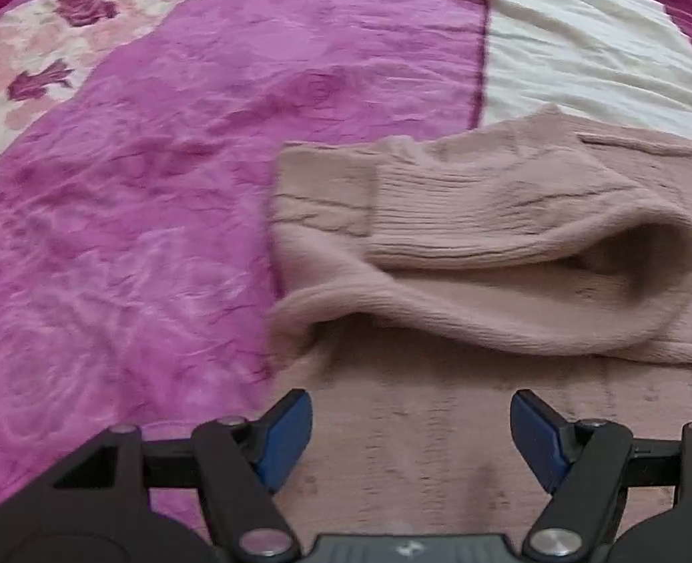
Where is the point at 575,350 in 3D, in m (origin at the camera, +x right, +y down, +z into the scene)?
(0.100, 0.031, 0.199)

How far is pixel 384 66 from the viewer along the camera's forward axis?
0.418 metres

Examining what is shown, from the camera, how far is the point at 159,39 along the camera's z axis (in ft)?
1.727

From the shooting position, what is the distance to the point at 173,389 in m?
0.210

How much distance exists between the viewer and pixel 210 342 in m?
0.229

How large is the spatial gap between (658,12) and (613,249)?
2.037ft

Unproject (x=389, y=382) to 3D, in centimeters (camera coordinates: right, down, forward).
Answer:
(1.8, 4.3, 20.6)

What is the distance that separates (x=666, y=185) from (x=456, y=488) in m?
0.268

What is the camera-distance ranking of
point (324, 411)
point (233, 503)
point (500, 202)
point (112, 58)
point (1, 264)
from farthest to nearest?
1. point (112, 58)
2. point (1, 264)
3. point (500, 202)
4. point (324, 411)
5. point (233, 503)

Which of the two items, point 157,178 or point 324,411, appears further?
point 157,178

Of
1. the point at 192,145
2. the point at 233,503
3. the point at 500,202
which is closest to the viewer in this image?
the point at 233,503

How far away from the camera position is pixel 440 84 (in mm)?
397

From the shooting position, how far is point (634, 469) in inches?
3.28

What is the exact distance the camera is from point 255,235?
281mm

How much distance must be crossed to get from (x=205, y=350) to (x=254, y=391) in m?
0.033

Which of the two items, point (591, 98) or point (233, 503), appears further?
point (591, 98)

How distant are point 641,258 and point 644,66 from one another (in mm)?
359

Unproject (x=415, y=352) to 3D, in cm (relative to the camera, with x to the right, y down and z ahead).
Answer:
(3.0, 3.1, 21.5)

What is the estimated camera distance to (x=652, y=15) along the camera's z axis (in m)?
0.543

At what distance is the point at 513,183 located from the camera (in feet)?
0.838

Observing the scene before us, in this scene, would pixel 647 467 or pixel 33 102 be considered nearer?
pixel 647 467

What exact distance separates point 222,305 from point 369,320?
0.075 metres

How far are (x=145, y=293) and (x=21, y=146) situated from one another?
0.275m
